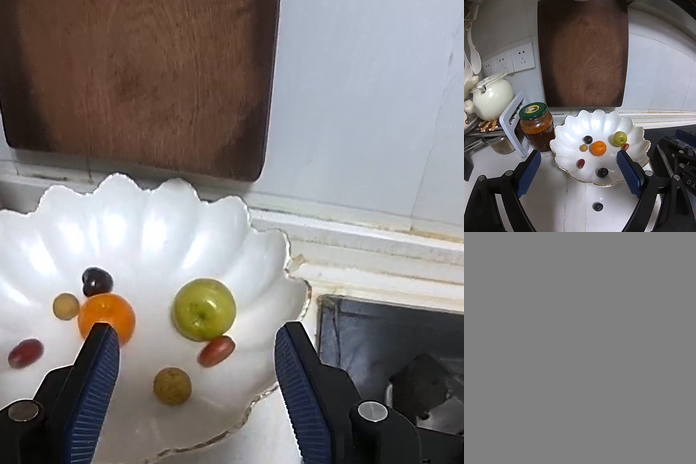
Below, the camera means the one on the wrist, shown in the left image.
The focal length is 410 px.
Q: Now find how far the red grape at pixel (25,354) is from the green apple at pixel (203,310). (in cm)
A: Best guess: 14.1 cm.
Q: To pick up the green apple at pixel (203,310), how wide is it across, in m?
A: That'd be about 0.049 m.
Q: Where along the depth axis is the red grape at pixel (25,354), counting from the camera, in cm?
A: That's 28.8 cm.
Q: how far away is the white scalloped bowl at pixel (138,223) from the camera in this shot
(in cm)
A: About 40.2 cm.
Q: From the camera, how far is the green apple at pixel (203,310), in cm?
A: 29.8 cm, roughly.
